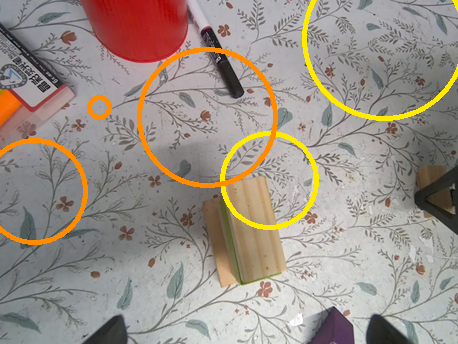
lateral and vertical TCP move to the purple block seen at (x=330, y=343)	Right: 8 centimetres; down: 13 centimetres.
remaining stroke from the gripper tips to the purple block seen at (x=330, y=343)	8 centimetres.
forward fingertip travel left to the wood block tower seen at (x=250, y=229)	7 centimetres.
